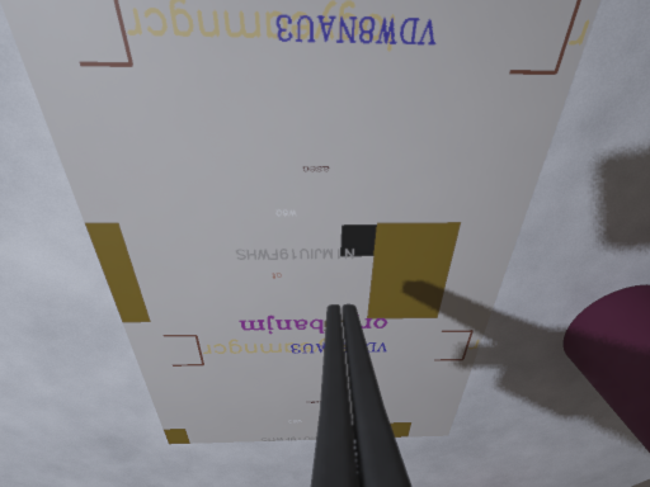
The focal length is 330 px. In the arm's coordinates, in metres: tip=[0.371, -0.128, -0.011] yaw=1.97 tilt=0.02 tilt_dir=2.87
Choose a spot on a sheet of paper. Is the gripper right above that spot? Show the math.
Sheet of paper: pixel (301, 185)
Spot straight below the gripper: (333, 251)
Error right in the picture ≈ -0.016 m
Error up in the picture ≈ 0.035 m
Picture right, in the arm's axes = (cos(yaw), sin(yaw)) = (cos(1.97), sin(1.97)) = (-0.389, 0.921)
Picture up, in the arm's axes = (-sin(yaw), cos(yaw)) = (-0.921, -0.389)
Move = error right × picture right + error up × picture up = -0.016 × (-0.389, 0.921) + 0.035 × (-0.921, -0.389) = (-0.026, -0.028) m
Goal = tip + move = (0.371, -0.128) + (-0.026, -0.028) = (0.345, -0.156) m
Length of the move = √((-0.026)² + (-0.028)²) = 0.038 m
Lined up (within 0.02 m)? 0.038 ≥ 0.02, so no
